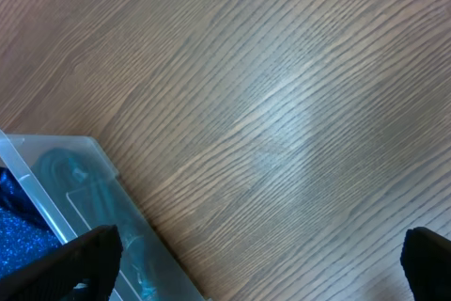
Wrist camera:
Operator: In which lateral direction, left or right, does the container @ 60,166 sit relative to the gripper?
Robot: left
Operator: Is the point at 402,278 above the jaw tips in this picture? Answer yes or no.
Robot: no
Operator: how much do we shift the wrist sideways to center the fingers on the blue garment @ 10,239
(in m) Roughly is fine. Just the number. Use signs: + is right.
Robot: -0.25
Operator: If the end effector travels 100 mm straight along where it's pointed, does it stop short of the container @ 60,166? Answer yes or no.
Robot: yes
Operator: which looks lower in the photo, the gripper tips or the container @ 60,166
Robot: the gripper tips
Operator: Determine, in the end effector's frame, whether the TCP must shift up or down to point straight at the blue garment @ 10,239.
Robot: down
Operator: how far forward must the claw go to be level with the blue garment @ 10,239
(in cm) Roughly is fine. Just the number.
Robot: 16
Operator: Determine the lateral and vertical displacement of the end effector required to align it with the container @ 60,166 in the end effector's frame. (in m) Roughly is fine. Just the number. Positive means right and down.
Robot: (-0.23, 0.11)
